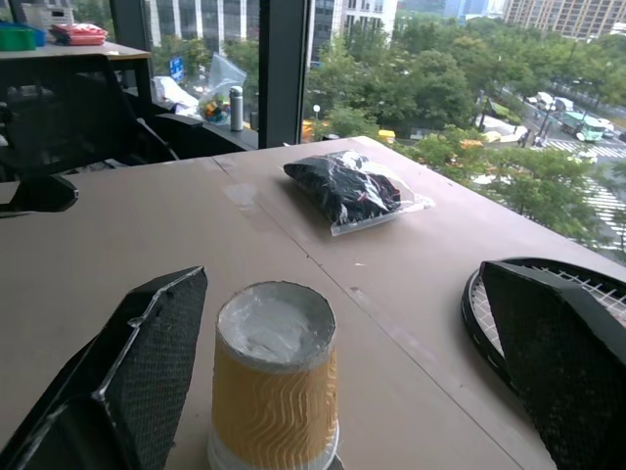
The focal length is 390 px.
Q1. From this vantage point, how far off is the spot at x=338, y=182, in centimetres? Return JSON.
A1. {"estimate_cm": 56.1}

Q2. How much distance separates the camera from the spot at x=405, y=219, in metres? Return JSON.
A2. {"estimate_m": 0.581}

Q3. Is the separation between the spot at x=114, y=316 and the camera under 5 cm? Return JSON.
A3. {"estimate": false}

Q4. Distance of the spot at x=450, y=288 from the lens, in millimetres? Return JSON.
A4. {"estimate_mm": 453}

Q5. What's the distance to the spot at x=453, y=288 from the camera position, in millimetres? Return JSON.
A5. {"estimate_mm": 454}

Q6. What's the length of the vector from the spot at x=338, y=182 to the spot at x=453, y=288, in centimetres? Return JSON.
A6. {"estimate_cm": 21.7}

